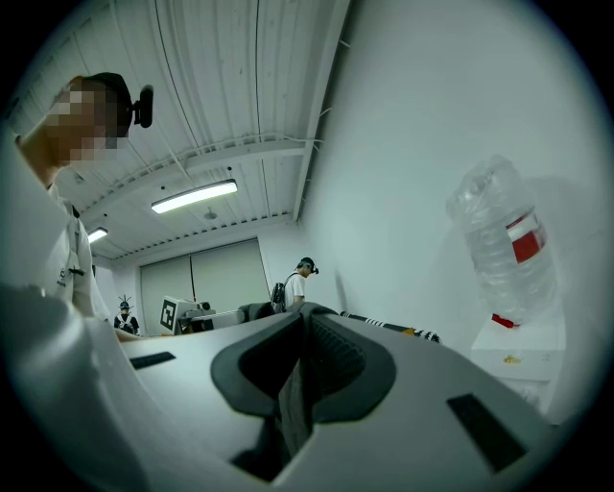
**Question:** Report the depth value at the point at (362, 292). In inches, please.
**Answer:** Roughly 59 in.

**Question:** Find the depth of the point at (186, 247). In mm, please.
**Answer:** Depth: 2988 mm.

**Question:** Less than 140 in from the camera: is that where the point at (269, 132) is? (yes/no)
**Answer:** Yes.

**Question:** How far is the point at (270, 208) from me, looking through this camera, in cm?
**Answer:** About 318 cm from the camera.

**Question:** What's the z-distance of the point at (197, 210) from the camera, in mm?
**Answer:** Depth: 2382 mm.

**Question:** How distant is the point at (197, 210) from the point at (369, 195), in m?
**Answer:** About 2.95 m.

